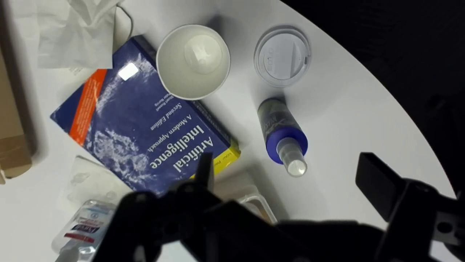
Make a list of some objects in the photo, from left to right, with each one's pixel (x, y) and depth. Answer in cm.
- brown cardboard box: [15, 159], 43.4 cm
- white paper napkin: [73, 33], 38.1 cm
- hand sanitizer bottle: [79, 240], 42.7 cm
- blue textbook: [151, 138], 41.5 cm
- white paper cup: [193, 61], 40.1 cm
- clear plastic container: [241, 187], 44.6 cm
- white plastic cup lid: [282, 56], 39.0 cm
- blue spray bottle: [286, 144], 28.9 cm

